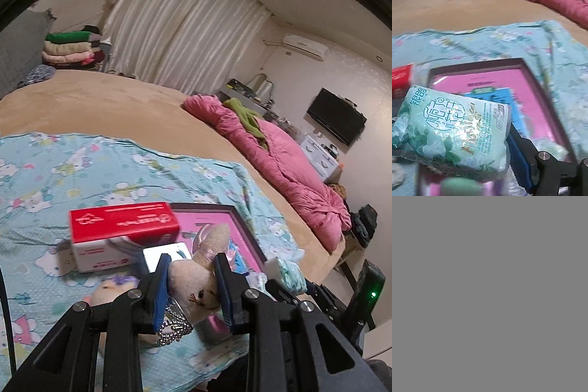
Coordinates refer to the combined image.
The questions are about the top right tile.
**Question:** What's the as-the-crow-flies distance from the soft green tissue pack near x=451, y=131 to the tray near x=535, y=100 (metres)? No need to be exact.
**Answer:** 0.27 metres

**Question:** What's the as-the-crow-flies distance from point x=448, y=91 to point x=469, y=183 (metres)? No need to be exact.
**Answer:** 0.21 metres

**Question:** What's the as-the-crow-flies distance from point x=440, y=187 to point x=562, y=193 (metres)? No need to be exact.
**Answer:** 0.17 metres

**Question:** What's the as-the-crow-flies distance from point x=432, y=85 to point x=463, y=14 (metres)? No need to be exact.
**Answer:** 0.51 metres

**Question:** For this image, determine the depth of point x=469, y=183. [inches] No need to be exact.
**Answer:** 7 inches

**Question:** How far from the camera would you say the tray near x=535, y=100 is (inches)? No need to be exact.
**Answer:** 13 inches

